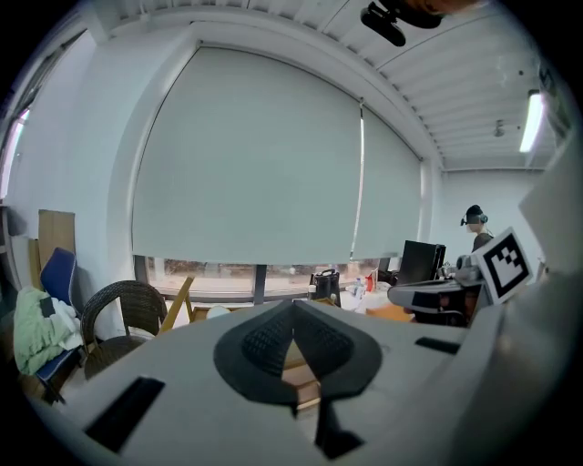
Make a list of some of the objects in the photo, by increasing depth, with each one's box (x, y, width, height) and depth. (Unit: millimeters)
1. white window blind: [132, 48, 228, 216], 810 mm
2. black bag: [310, 268, 31, 39], 1055 mm
3. clear plastic bottle: [354, 277, 11, 23], 1279 mm
4. white window blind: [353, 108, 68, 151], 1470 mm
5. black bag: [378, 270, 20, 16], 1502 mm

